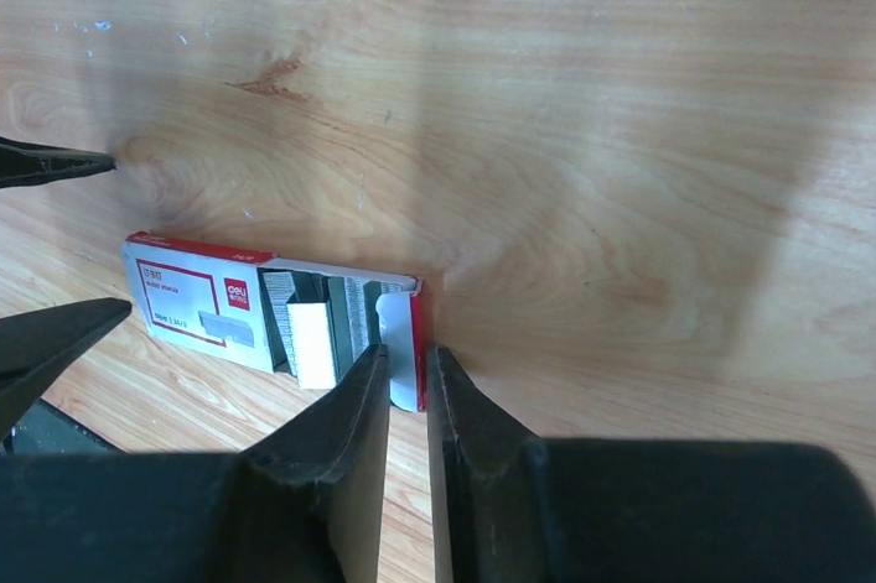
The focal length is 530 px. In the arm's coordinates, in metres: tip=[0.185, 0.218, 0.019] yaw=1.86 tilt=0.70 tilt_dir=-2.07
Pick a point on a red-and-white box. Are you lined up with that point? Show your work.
Red-and-white box: pixel (198, 291)
Going straight down, the gripper lands at: (404, 344)
Error right in the image ≈ -0.073 m
Error up in the image ≈ 0.006 m
Image right, in the arm's axes = (cos(yaw), sin(yaw)) = (cos(1.86), sin(1.86)) = (-0.285, 0.958)
Image up, in the arm's axes = (-sin(yaw), cos(yaw)) = (-0.958, -0.285)
Move = error right × image right + error up × image up = -0.073 × (-0.285, 0.958) + 0.006 × (-0.958, -0.285) = (0.015, -0.072) m
Target = tip + move = (0.185, 0.218) + (0.015, -0.072) = (0.200, 0.146) m
Distance to move = √(0.015² + (-0.072)²) = 0.074 m
Lined up (within 0.02 m)? 0.074 ≥ 0.02, so no
